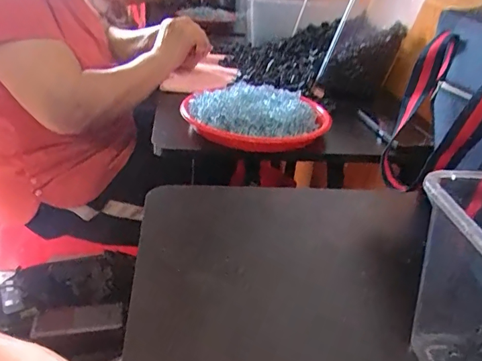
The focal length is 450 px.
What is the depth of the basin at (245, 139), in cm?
74.2
